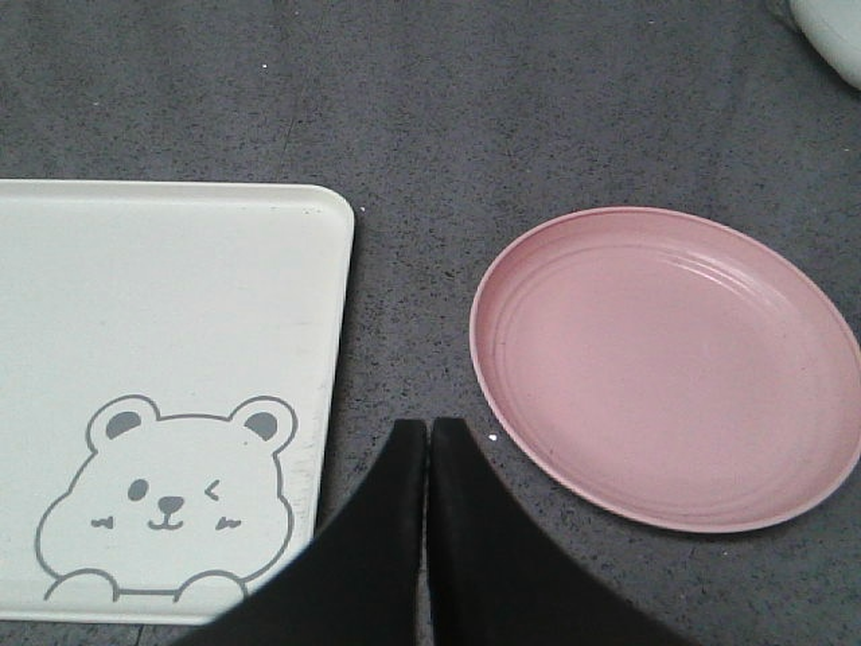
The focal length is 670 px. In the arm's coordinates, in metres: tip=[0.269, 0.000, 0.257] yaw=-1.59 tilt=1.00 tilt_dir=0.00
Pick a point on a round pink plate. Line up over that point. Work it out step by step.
Round pink plate: at (662, 362)
Going straight down, the gripper lands: below the image
Gap right in the image: about 0.123 m
Gap up in the image: about 0.140 m
Image right, in the arm's axes = (cos(yaw), sin(yaw)) = (cos(-1.59), sin(-1.59)) = (-0.019, -1.000)
Image up, in the arm's axes = (-sin(yaw), cos(yaw)) = (1.000, -0.019)
Move = gap right * image right + gap up * image up = 0.123 * (-0.019, -1.000) + 0.140 * (1.000, -0.019) = (0.138, -0.126) m
New position = tip + move = (0.269, 0.000) + (0.138, -0.126) = (0.407, -0.126) m
Length of the move = sqrt(0.138^2 + (-0.126)^2) = 0.187 m
Lined up before the move (within 0.02 m)? 0.187 >= 0.02, so no
